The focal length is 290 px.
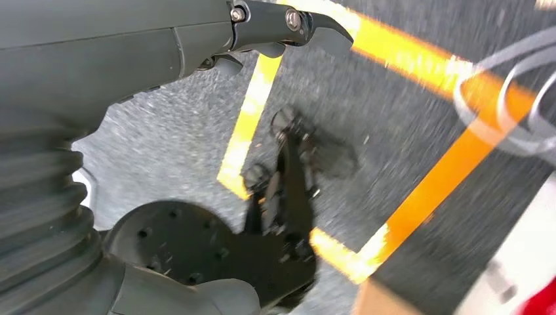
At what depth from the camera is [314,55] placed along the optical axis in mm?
878

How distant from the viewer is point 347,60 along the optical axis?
84.4 centimetres
